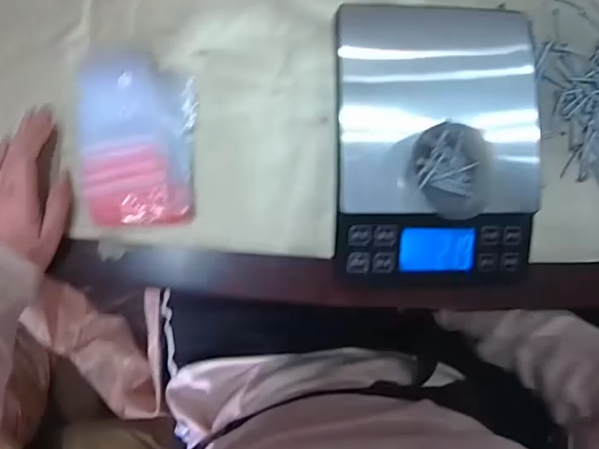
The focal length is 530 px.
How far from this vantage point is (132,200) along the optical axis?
40.1 cm

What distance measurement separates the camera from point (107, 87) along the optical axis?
1.348 ft

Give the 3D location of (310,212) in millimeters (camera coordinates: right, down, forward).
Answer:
(9, -10, 427)

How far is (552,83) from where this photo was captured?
0.415m

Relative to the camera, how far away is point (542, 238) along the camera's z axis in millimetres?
412

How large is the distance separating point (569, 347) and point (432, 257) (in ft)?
0.464

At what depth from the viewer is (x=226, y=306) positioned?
0.525 metres

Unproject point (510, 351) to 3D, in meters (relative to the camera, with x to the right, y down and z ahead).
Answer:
(0.189, 0.115, 0.428)

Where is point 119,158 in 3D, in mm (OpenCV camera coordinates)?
(-144, -52, 400)

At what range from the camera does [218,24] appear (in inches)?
16.72

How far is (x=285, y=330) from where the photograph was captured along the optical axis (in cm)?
50.4

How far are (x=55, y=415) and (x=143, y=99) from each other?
74.5 cm

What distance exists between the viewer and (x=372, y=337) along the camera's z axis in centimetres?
48.7

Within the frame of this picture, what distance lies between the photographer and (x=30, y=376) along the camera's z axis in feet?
2.642
